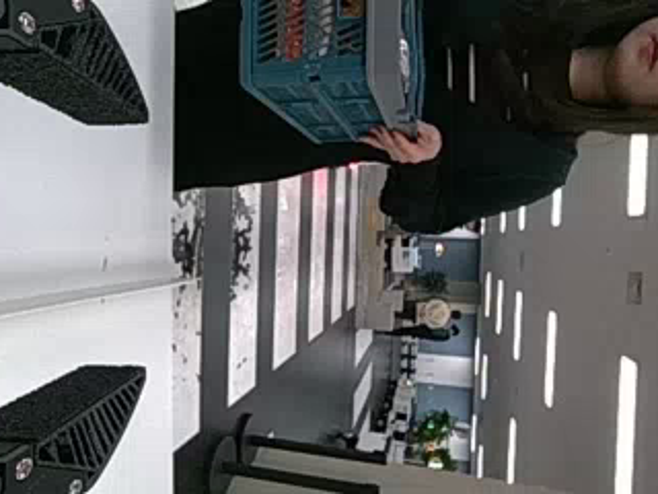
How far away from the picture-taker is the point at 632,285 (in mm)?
3686

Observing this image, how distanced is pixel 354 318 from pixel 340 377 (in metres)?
1.185

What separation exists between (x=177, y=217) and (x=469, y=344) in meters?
14.053

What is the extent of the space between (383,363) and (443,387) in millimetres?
4860

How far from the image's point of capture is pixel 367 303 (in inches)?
276.33

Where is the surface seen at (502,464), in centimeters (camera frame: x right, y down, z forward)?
(339.8, 425.6, 883.8)

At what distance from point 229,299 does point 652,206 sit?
3208mm

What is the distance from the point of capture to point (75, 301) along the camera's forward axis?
414mm

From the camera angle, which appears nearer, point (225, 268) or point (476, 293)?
point (225, 268)

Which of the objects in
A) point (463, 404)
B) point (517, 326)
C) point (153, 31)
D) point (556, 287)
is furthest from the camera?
point (463, 404)

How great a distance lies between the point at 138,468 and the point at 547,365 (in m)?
6.390

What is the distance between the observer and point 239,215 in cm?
260.4

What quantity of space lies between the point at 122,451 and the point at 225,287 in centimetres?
195.3

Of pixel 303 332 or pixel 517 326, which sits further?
pixel 517 326

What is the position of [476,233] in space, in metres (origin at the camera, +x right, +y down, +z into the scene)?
(4.781, -0.439, 14.729)

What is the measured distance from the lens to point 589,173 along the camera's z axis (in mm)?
4854

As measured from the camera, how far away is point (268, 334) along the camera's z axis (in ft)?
10.402

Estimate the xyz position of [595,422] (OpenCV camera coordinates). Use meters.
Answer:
(2.551, 1.689, 4.354)

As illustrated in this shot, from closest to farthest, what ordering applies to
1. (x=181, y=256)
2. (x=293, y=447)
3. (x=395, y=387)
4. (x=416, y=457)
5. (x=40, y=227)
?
(x=40, y=227) → (x=181, y=256) → (x=293, y=447) → (x=416, y=457) → (x=395, y=387)

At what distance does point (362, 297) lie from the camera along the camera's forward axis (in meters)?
6.934

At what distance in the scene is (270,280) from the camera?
10.362 ft

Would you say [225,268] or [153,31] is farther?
[225,268]

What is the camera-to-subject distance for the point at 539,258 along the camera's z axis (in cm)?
692.0
